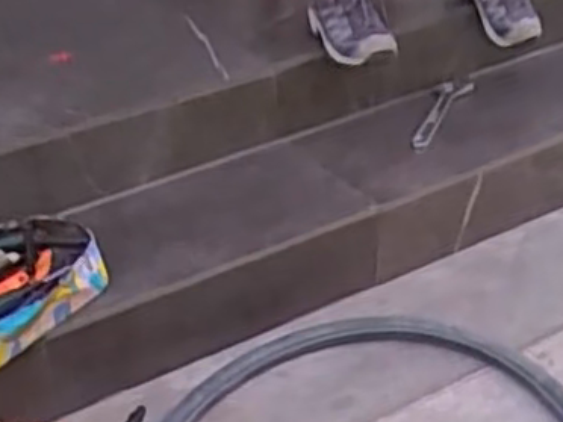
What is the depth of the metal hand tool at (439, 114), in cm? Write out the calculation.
Opposite edges: (469, 80), (413, 150)
Real size across the line of sight: about 17.7 cm
Apparent size = sqrt((469 - 413)^2 + (150 - 80)^2) = 90 px
Focal length: about 960 px
Distance from the camera = focal length * real size / apparent size = 960 * 17.7 / 90 = 188.8 cm
